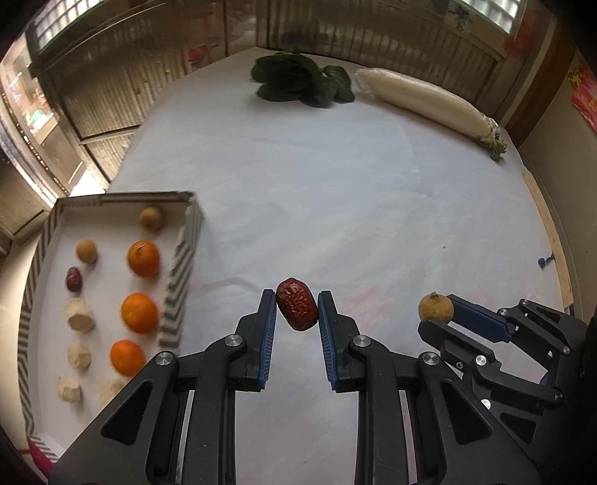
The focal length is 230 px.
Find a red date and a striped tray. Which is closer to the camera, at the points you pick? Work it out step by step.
Red date: pixel (297, 305), depth ~ 11.3 cm
Striped tray: pixel (106, 218), depth ~ 19.5 cm
Depths: 11.3 < 19.5
Closer to the camera: red date
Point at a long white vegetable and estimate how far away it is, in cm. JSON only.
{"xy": [428, 100], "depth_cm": 29.2}
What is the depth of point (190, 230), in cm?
17.8
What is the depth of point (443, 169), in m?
0.270
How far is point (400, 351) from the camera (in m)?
0.167
